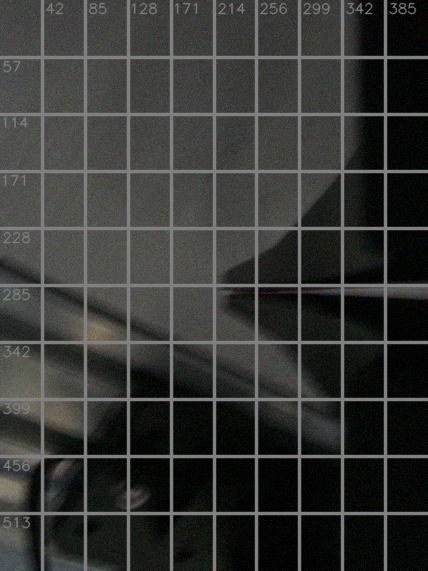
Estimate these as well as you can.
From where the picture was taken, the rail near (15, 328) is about 174 mm away.
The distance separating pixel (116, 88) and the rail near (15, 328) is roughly 72 mm.
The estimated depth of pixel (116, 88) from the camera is 156 mm.
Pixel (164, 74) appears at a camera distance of 158 mm.
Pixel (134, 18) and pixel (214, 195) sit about 52 mm from each other.
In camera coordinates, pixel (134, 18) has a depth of 150 mm.
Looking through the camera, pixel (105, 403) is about 194 mm away.
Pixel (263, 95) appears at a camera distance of 170 mm.
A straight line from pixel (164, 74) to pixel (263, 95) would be 29 mm long.
